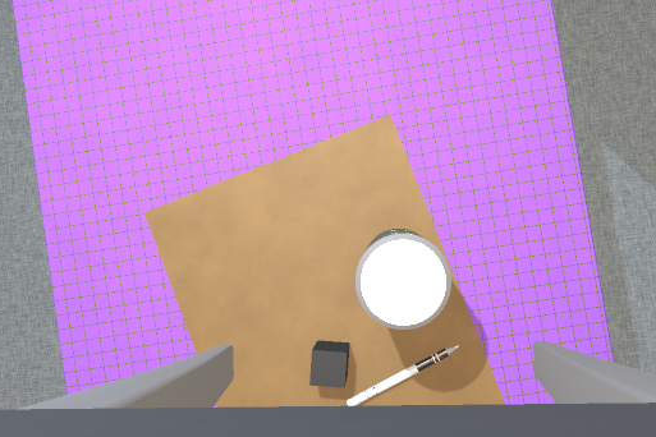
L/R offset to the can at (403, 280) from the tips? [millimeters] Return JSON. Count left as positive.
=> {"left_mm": -15}
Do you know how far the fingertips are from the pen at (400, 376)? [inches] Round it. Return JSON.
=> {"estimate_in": 11}
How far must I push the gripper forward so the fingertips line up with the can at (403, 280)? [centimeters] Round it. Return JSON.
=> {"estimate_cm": 16}
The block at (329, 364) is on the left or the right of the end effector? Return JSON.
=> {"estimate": "left"}
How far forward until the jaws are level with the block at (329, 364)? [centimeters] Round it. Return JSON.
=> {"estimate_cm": 25}
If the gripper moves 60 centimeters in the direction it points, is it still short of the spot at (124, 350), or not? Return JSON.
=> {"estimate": false}
